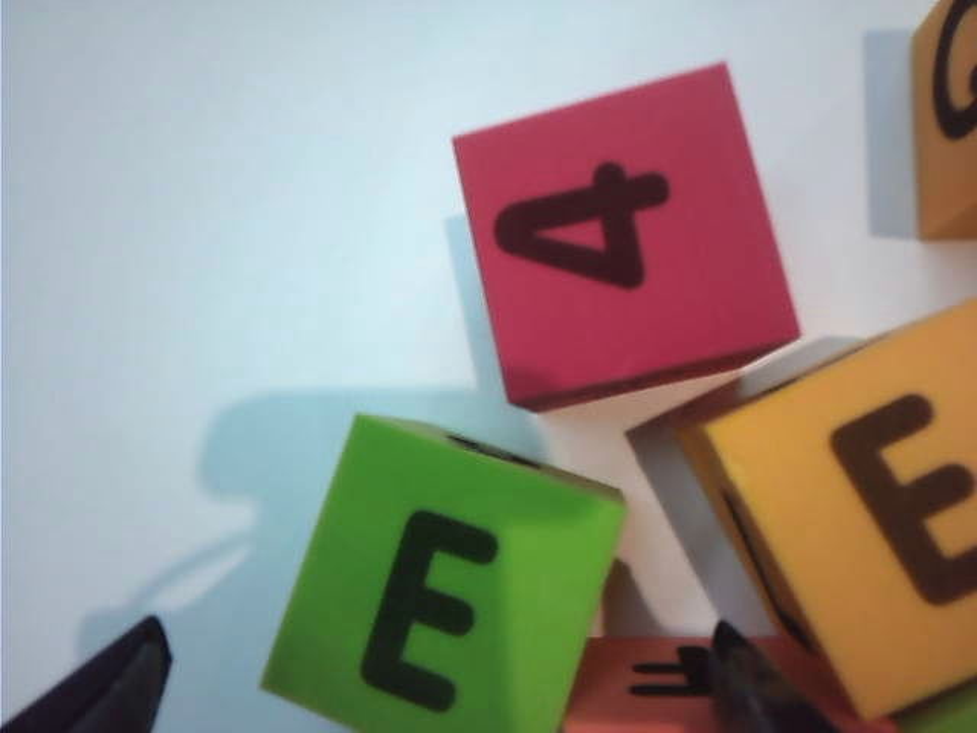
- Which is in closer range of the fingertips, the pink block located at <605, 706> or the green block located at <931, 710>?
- The pink block sits closer.
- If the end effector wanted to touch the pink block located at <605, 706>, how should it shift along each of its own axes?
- Move 0.027 m to the right, 0.029 m down and 0.011 m forward.
